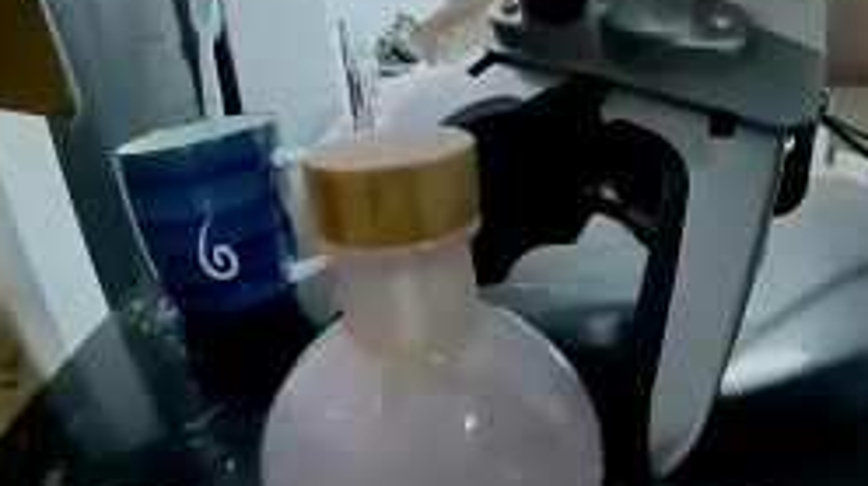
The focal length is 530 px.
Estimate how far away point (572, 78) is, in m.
0.152
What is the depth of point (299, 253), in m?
0.252
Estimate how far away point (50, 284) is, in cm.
48.4
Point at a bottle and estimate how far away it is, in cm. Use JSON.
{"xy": [428, 470], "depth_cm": 9.7}
